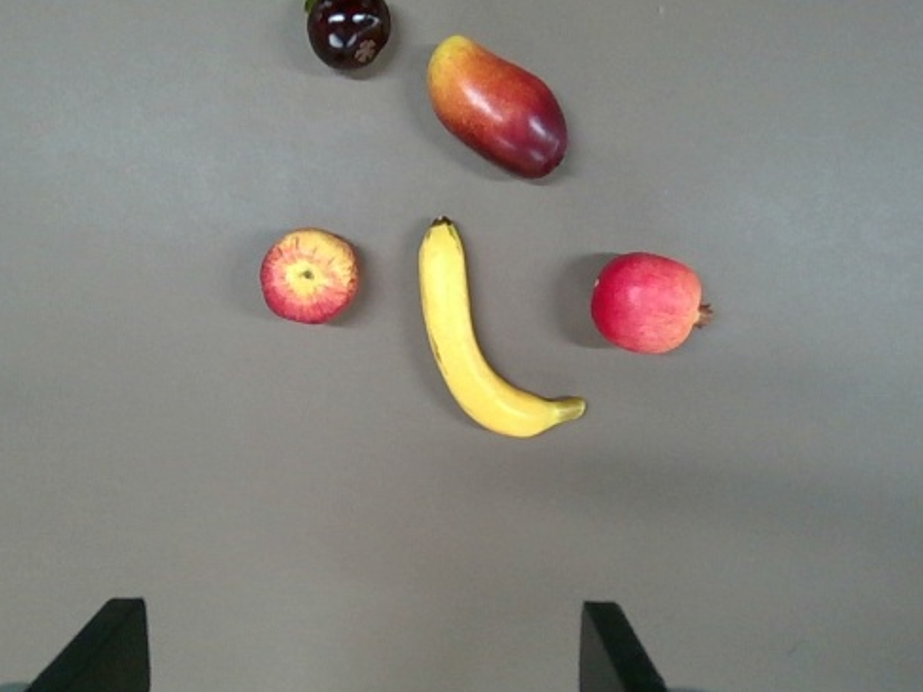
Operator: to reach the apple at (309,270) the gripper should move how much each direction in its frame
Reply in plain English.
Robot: 0.062 m left, 0.096 m up and 0.374 m forward, relative to the hand.
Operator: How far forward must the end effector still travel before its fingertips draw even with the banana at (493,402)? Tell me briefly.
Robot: 0.406 m along the approach axis.
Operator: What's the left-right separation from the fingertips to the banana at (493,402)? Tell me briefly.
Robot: Probably 0.074 m right.
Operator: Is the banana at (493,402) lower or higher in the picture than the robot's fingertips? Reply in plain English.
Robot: In the picture, the banana at (493,402) appears higher than the robot's fingertips.
